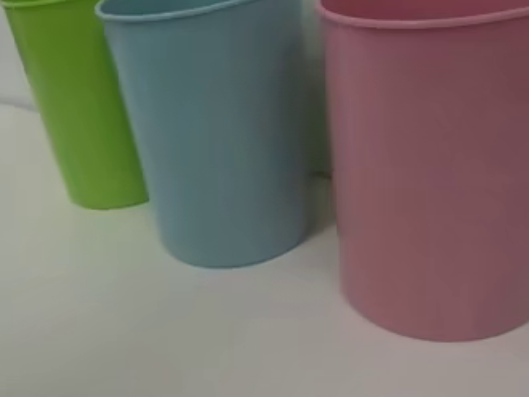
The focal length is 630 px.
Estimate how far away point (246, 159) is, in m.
0.503
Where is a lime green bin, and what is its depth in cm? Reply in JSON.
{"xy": [66, 61], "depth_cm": 59.5}
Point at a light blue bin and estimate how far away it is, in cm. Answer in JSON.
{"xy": [210, 87], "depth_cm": 46.5}
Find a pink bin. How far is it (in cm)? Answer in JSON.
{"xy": [451, 111], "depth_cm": 34.2}
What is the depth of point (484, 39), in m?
0.314
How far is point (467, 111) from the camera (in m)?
0.340
